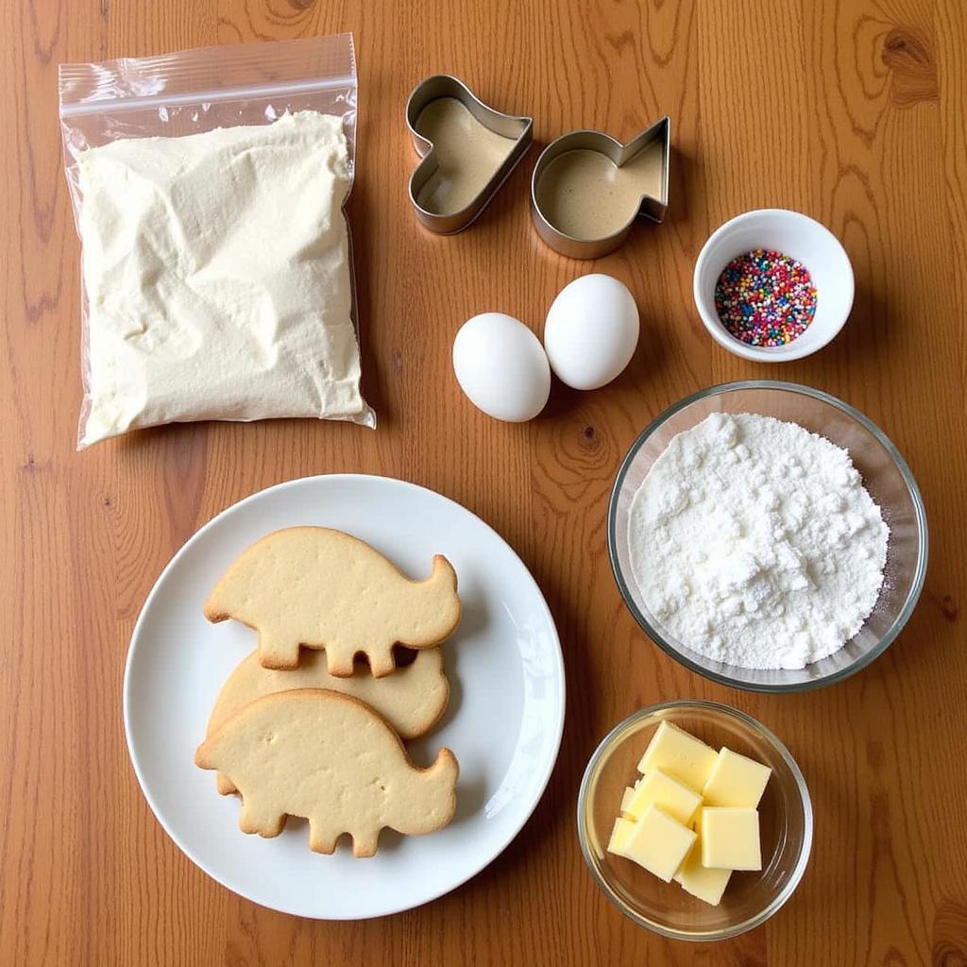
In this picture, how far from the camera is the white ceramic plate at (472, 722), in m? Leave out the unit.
0.687
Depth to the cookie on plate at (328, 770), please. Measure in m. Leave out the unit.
0.660
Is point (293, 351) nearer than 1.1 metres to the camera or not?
Yes.
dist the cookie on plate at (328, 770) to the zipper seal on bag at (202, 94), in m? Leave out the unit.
0.359
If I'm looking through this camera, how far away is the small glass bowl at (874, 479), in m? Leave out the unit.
0.678
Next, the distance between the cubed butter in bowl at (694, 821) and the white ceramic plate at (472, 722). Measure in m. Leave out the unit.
0.120
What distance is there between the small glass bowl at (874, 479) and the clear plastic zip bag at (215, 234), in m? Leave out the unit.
0.356
